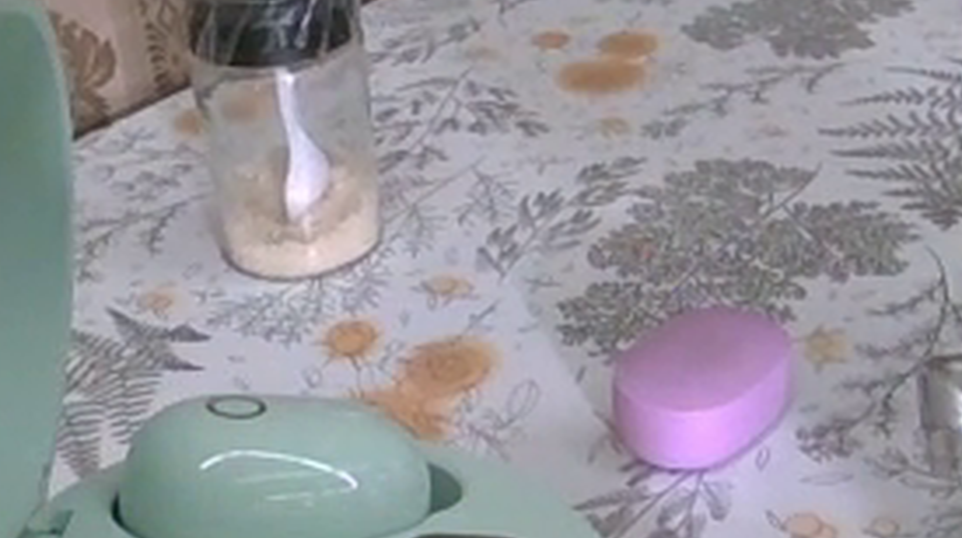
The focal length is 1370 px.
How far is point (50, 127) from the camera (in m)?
0.097
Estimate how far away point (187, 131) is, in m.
0.644
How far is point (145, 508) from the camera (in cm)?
8.7
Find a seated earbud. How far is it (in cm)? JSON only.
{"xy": [264, 483], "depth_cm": 8.6}
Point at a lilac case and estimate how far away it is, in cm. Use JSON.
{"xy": [704, 386], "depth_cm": 38.5}
